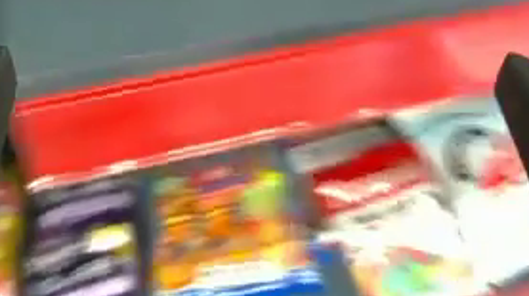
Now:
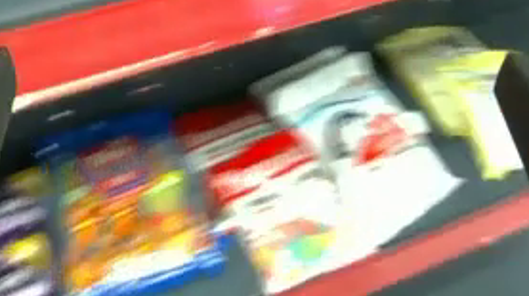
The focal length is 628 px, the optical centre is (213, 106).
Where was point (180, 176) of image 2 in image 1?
[281, 178]
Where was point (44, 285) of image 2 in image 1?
[130, 280]
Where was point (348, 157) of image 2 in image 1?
[469, 180]
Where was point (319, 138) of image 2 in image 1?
[439, 154]
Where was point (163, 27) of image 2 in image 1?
[347, 82]
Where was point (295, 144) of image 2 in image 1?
[411, 158]
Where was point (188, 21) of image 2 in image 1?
[377, 77]
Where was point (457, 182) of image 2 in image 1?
out of view
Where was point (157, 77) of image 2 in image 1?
hidden
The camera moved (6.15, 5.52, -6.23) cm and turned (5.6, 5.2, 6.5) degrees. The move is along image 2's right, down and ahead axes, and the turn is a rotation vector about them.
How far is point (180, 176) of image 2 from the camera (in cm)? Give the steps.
Match in image 1: (281, 178)
Lens distortion: small
Without the rotation = (281, 178) rotated by (-5.6, -5.2, -6.5) degrees = (236, 235)
Disparity in y = 235 - 176 = 59 px
Pixels from centre = 235 - 106 = 129 px
Depth = (focal length * move down - pixels from centre * move ahead) / disparity = (628 * 5.52 - 129 * (-6.23)) / 59 = (3466.56 - (-803.67)) / 59 = 4270.23 / 59 = 72.4 cm
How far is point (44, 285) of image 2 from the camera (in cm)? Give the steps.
Match in image 1: (130, 280)
Lens distortion: small
Without the rotation = (130, 280) rotated by (-5.6, -5.2, -6.5) degrees = (92, 363)
Disparity in y = 363 - 285 = 78 px
Pixels from centre = 363 - 106 = 257 px
Depth = (focal length * move down - pixels from centre * move ahead) / disparity = (628 * 5.52 - 257 * (-6.23)) / 78 = (3466.56 - (-1601.11)) / 78 = 5067.67 / 78 = 65.0 cm
